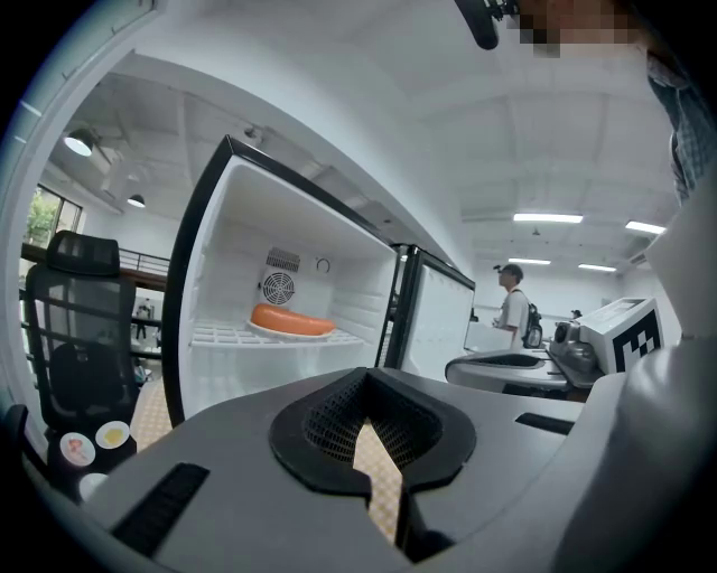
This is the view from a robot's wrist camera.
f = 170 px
distance camera the orange sausage @ x=292, y=320
I need it in mm.
306 mm.
How far is pixel x=456, y=160 from where the picture was taken, in mm?
2201 mm.
Quick one: depth of pixel x=433, y=325, in mm?
462 mm.
Using depth, how far is the orange sausage @ x=292, y=320 from pixel x=296, y=325, in mm?
11 mm.
Range to pixel x=286, y=300, in mm?
420 mm.
